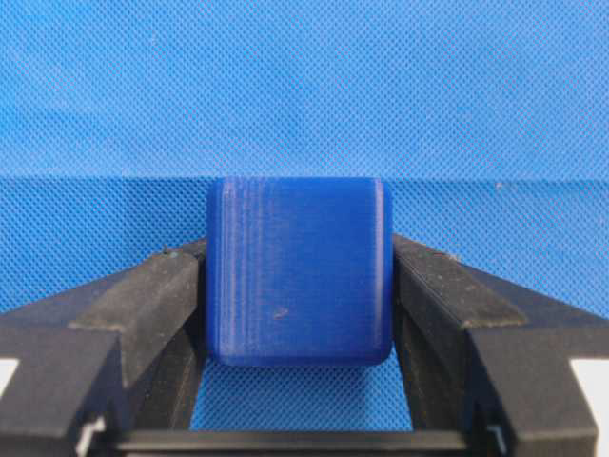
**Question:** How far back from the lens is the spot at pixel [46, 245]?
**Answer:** Approx. 17.1 cm

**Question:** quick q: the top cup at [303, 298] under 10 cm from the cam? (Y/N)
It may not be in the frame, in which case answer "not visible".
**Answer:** not visible

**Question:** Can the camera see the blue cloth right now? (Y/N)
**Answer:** Y

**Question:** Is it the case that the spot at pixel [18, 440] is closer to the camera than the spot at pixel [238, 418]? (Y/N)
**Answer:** Y

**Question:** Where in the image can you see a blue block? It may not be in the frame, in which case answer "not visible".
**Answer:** [299, 271]

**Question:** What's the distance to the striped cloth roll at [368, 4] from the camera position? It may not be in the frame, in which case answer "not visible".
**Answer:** not visible

